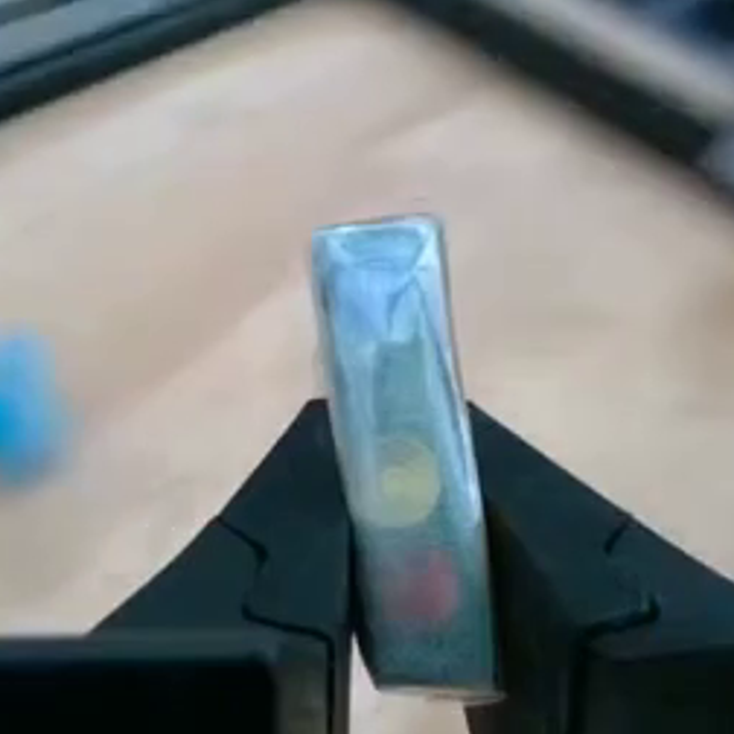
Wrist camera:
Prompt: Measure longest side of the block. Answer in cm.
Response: approx. 4.0 centimetres

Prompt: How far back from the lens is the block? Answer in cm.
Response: approx. 7.9 centimetres

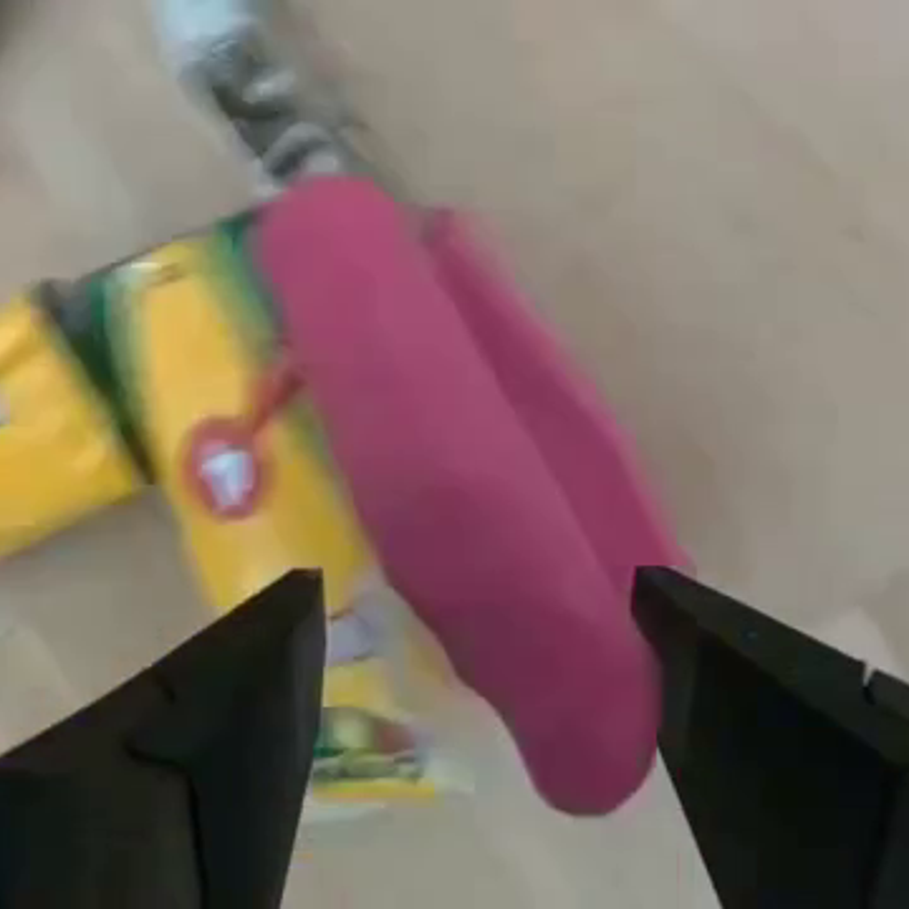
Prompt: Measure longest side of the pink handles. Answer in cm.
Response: approx. 7.8 centimetres

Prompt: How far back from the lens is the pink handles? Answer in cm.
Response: approx. 9.1 centimetres

